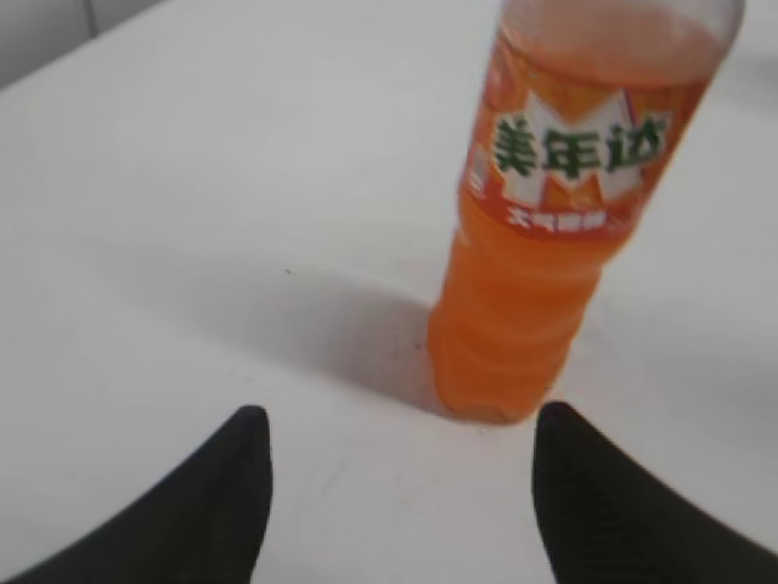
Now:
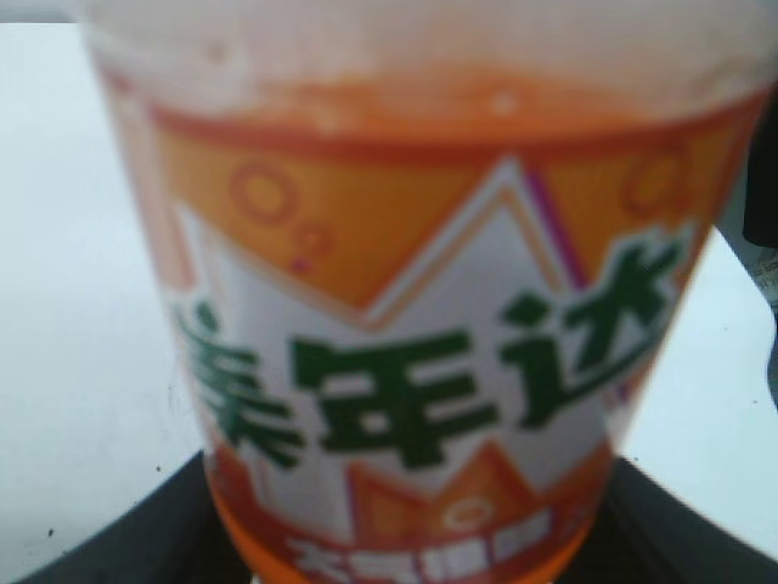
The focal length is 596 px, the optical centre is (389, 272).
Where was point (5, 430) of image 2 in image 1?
[372, 113]
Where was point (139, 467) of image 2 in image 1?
[444, 145]
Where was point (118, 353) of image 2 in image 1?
[427, 92]
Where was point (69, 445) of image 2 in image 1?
[407, 127]
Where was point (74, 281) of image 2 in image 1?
[396, 49]
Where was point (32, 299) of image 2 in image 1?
[373, 54]
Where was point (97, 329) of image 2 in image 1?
[414, 77]
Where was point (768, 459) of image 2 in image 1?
out of view
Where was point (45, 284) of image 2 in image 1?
[380, 47]
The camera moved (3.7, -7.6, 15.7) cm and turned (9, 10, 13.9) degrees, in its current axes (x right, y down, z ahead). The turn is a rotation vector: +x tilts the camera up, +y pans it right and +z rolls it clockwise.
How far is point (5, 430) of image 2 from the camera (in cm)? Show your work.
Same point in image 1: (372, 113)
Lens distortion: small
Corrected for the turn = (372, 113) rotated by (-9, -10, -13.9) degrees = (242, 228)
Parallax in x = 242 − 5 = 237 px
Pixels from centre = 242 − 389 = -147 px
Depth = (focal length × move right − pixels from centre × move ahead) / parallax = (596 × 3.7 − (-147) × 15.7) / 237 = (2205.2 − (-2307.9)) / 237 = 4513.1 / 237 = 19.0 cm
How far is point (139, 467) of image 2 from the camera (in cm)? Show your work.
Same point in image 1: (444, 145)
Lens distortion: small
Corrected for the turn = (444, 145) rotated by (-9, -10, -13.9) degrees = (320, 243)
Parallax in y = 243 − 467 = -224 px
Pixels from centre = 243 − 272 = -29 px
Depth = (focal length × move down − pixels from centre × move ahead) / parallax = (596 × (-7.6) − (-29) × 15.7) / (-224) = (-4529.6 − (-455.3)) / (-224) = -4074.3 / (-224) = 18.2 cm
